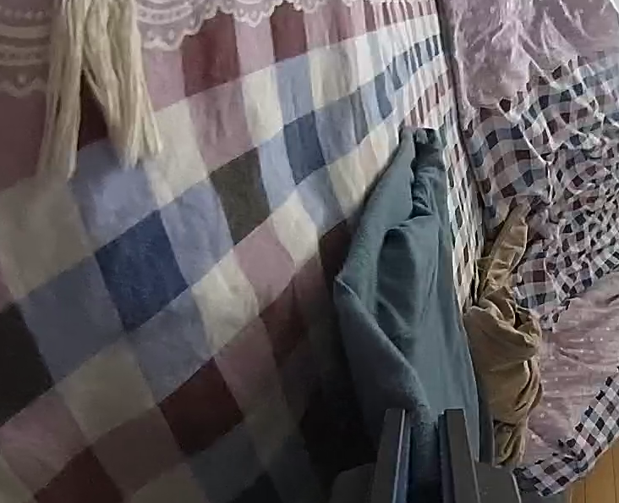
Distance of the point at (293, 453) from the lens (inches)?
Roughly 7.4 inches.
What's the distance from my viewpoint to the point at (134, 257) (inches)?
Roughly 5.4 inches.
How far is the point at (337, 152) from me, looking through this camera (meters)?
Roughly 0.228 meters.
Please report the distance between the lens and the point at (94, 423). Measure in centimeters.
Roughly 13.4 centimeters.
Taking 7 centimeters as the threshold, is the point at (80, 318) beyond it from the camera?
Yes.
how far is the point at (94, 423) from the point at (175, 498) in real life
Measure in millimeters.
Roughly 42 millimeters.
